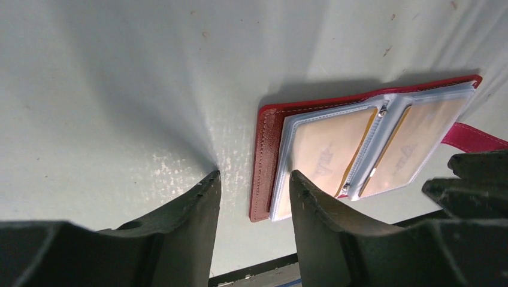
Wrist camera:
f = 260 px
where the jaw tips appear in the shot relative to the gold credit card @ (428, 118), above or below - Below.
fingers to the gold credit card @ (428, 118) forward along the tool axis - 38 mm.
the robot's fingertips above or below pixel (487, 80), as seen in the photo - Below.
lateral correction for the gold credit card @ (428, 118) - Right.
